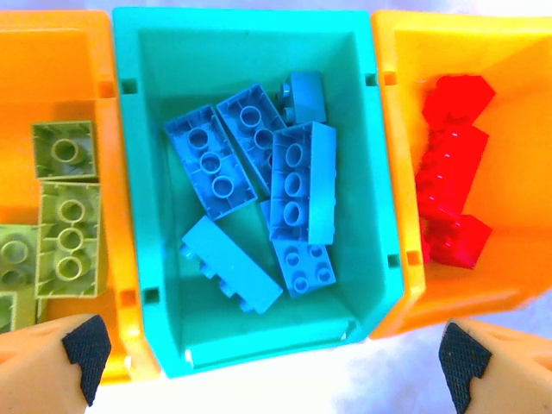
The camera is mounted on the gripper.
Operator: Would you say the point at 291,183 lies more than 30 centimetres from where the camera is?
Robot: No
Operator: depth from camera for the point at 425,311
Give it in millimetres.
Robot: Around 204 millimetres
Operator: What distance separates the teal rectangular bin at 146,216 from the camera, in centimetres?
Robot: Around 14.3 centimetres
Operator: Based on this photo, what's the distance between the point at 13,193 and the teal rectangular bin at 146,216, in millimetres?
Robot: Around 120 millimetres
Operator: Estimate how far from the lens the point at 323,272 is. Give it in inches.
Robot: Around 8.4 inches
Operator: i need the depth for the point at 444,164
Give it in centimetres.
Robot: Around 22.9 centimetres
